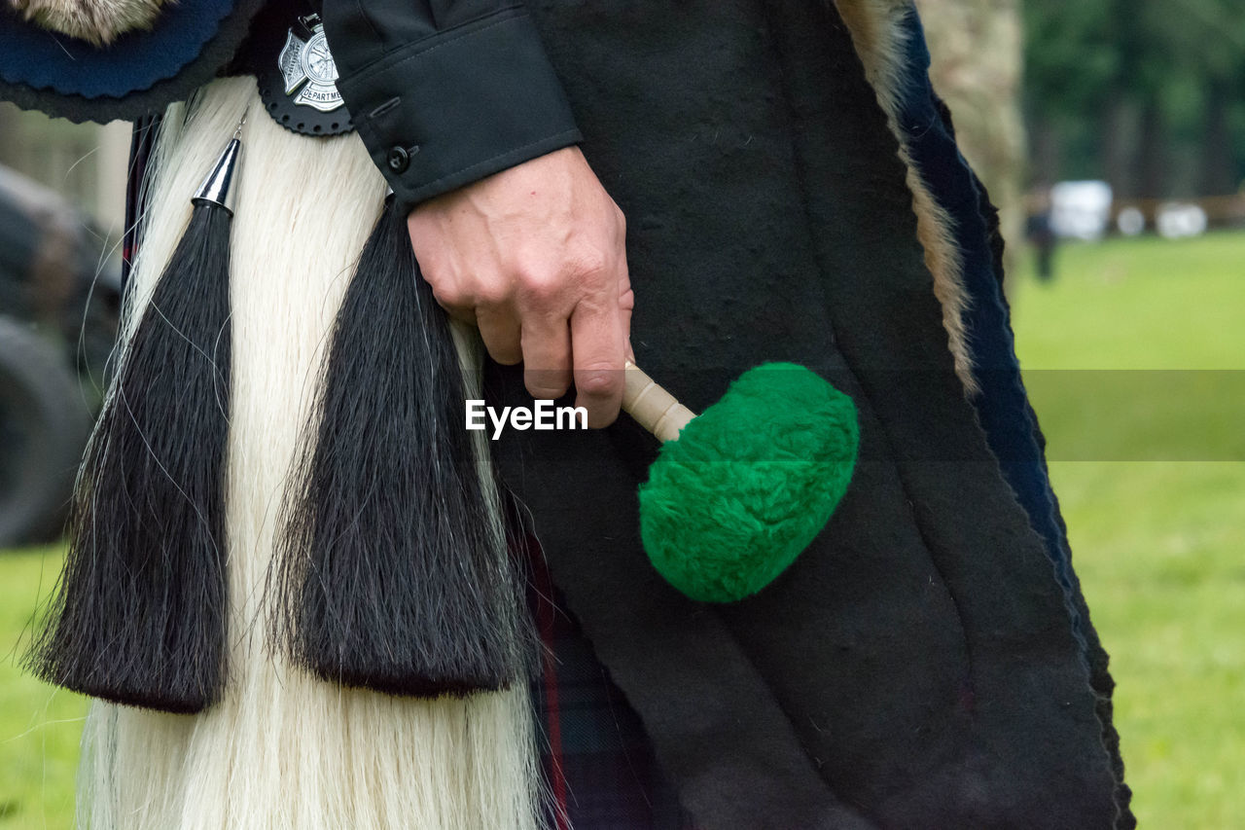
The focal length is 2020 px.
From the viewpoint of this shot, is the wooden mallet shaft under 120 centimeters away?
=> yes
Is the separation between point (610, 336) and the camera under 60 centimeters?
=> no
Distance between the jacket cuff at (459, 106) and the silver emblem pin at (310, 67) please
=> 10.7 centimeters
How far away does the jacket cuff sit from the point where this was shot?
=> 90.8 centimeters
